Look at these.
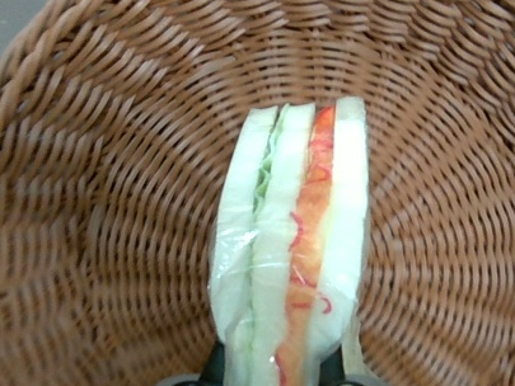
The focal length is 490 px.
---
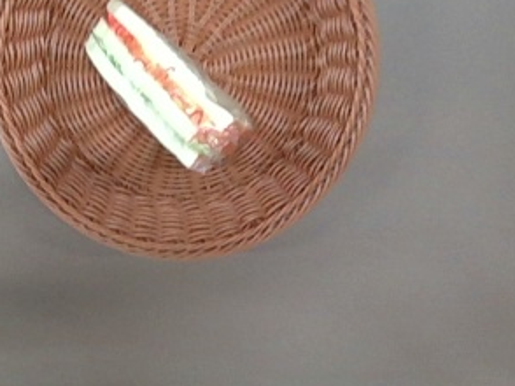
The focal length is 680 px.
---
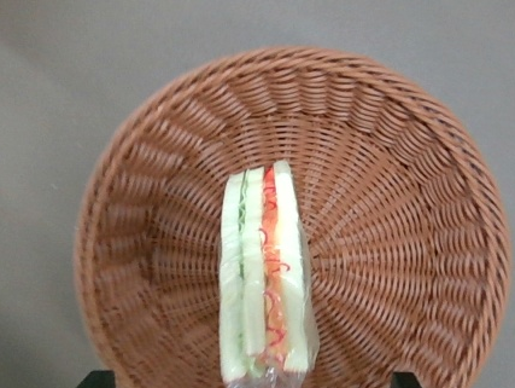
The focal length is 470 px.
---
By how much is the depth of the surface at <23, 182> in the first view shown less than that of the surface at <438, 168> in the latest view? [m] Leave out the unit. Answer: 0.10
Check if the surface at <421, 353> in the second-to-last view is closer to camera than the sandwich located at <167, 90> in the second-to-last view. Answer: no
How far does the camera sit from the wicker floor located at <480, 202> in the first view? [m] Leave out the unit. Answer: 0.23
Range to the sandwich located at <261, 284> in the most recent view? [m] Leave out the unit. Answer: 0.27
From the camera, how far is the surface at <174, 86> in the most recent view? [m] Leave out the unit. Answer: 0.32
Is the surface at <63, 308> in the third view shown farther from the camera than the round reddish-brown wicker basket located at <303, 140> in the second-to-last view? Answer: no
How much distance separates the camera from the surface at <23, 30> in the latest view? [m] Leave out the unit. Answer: 0.38
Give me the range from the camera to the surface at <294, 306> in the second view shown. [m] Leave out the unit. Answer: 0.64
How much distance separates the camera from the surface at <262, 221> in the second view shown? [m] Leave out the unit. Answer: 0.56
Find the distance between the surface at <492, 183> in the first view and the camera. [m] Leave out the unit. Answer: 0.23
